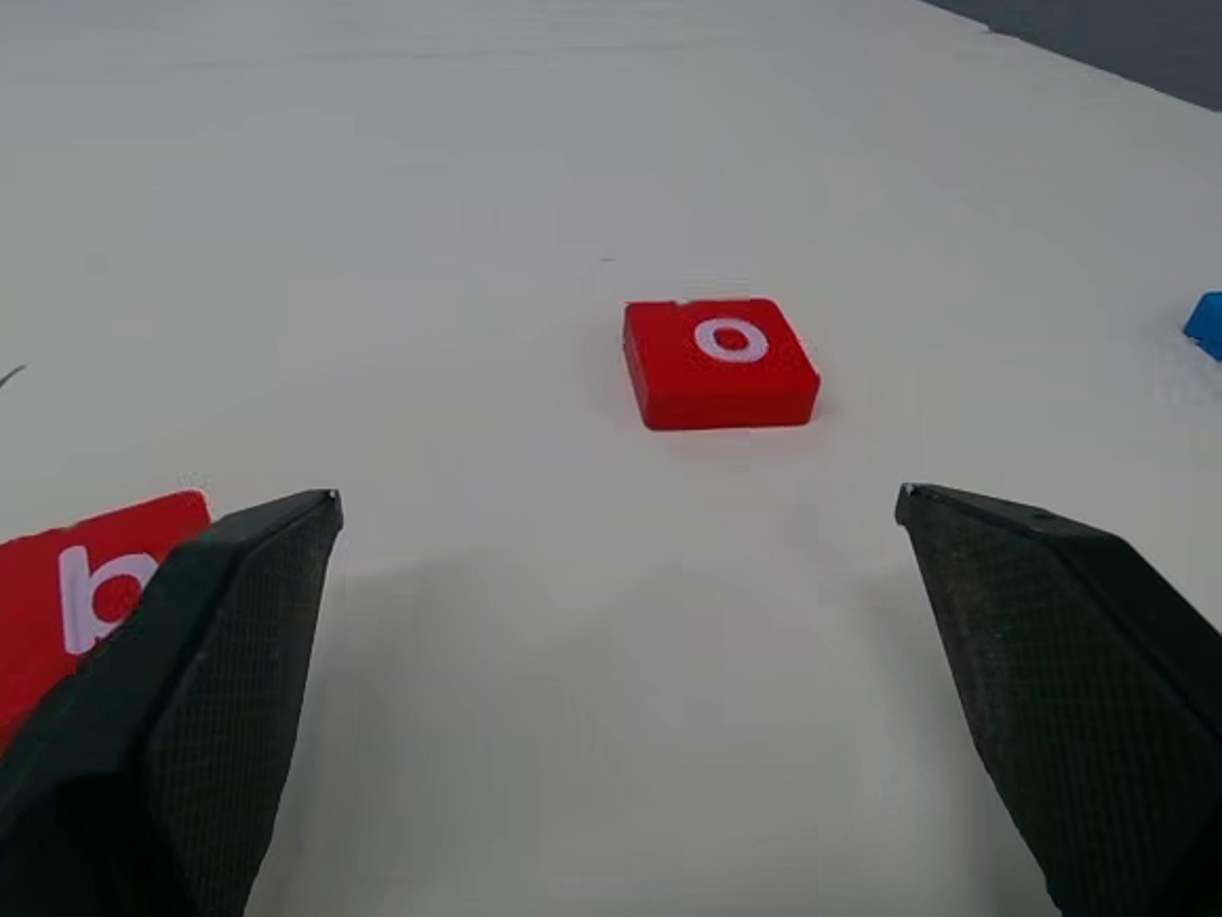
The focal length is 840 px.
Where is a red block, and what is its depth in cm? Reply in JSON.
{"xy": [708, 363], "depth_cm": 15.5}
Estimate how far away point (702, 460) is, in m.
0.150
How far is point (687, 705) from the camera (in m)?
0.111
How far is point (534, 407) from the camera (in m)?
0.158
